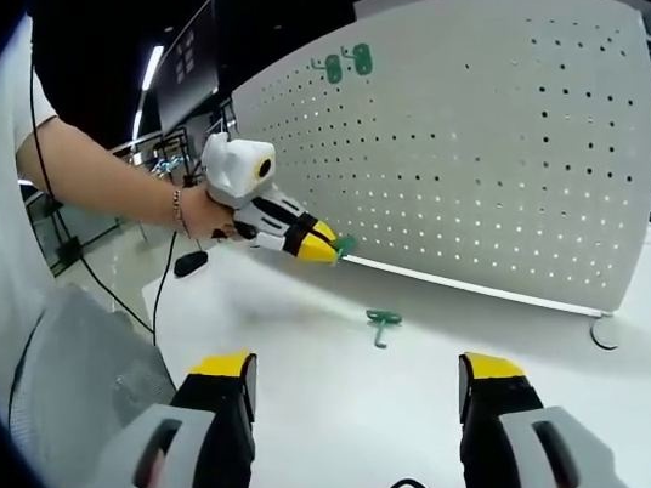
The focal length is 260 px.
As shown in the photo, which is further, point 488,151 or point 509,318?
point 509,318

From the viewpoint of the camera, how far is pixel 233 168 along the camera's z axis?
0.837 feet

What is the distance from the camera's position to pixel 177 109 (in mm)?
767

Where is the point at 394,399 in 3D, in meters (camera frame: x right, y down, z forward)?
(0.061, 0.149, 0.205)

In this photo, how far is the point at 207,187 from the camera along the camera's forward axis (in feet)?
0.922

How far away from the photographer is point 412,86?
9.49 inches

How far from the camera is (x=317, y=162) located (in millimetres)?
405

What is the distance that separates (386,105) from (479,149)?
0.409 feet

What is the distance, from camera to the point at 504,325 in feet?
0.776

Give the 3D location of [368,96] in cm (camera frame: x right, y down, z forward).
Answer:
(5.1, -18.8, 28.6)

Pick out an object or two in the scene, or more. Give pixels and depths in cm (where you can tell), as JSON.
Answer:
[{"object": "mesh chair", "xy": [83, 375]}, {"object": "white pegboard", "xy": [483, 157], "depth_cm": 22.4}, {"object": "white table", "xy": [313, 412], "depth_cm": 21.2}]

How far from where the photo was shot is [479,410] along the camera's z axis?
5.9cm

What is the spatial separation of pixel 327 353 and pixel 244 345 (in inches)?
4.63

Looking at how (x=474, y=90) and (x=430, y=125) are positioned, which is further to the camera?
(x=430, y=125)

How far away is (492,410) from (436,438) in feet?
0.517

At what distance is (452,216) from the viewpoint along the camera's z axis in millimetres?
284

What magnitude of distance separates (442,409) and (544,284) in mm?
195

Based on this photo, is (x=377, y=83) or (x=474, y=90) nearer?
(x=474, y=90)
